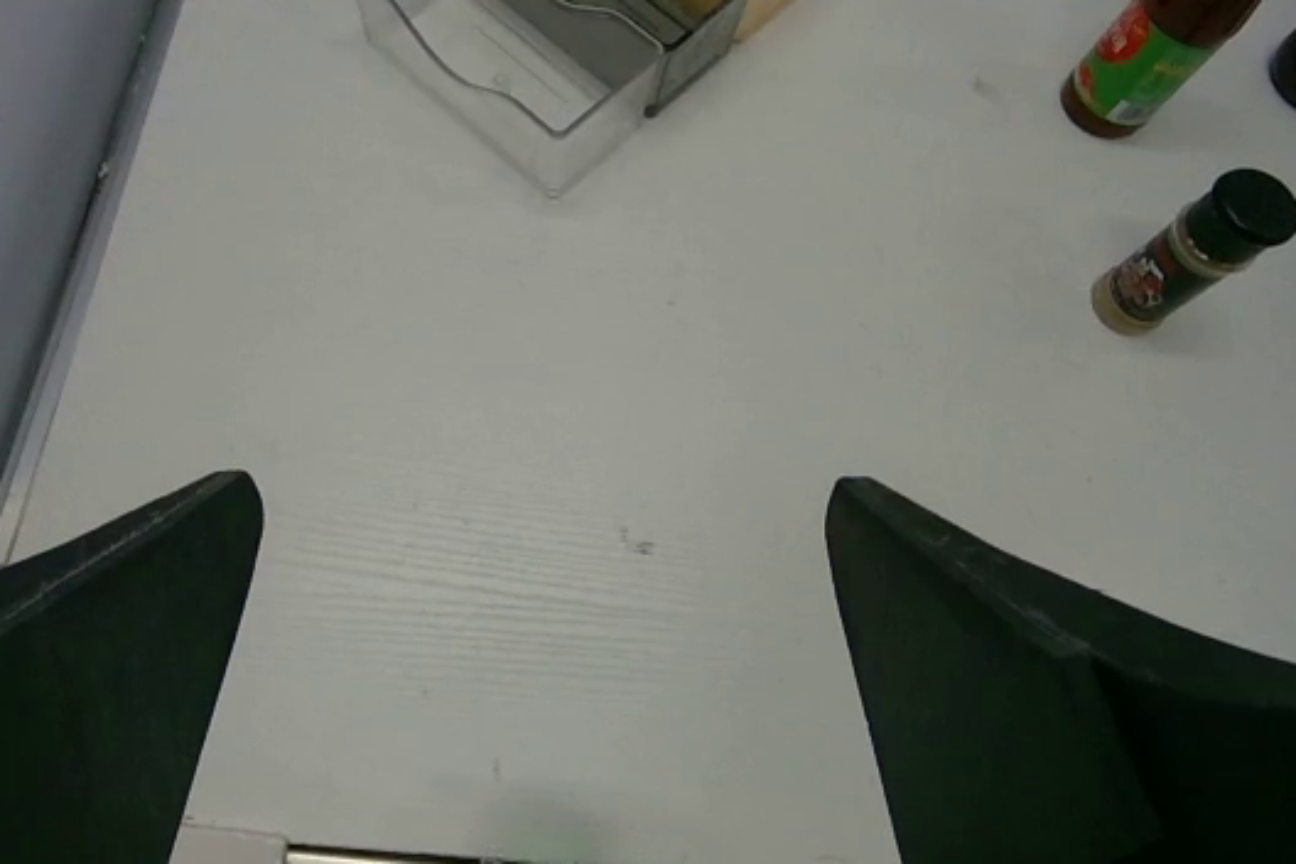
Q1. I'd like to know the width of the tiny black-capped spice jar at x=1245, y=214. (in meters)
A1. 0.035 m

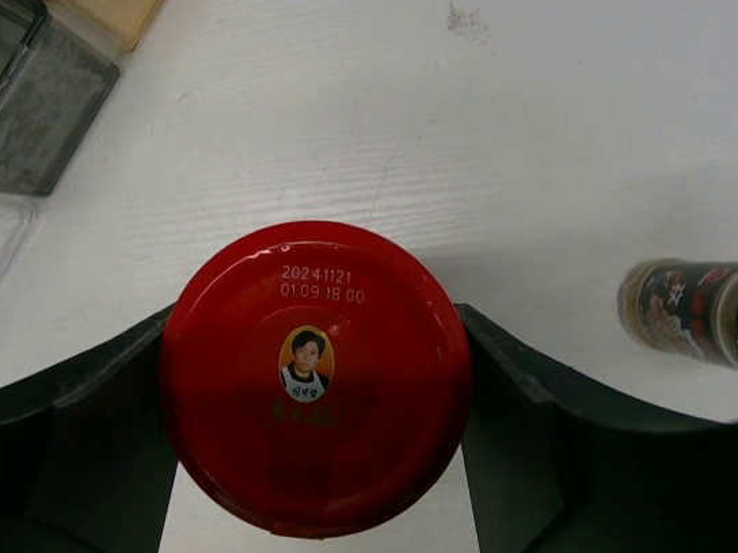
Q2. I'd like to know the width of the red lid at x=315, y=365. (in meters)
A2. 0.064 m

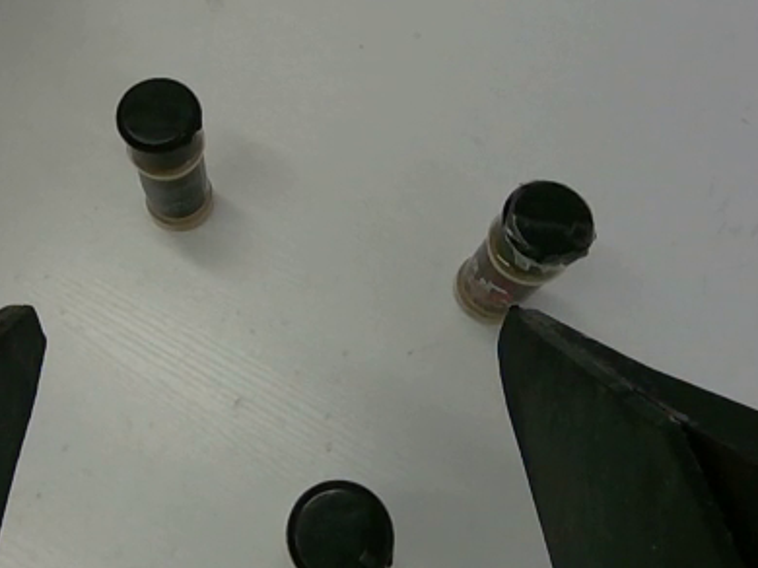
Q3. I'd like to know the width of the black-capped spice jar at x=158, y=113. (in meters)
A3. 0.034 m

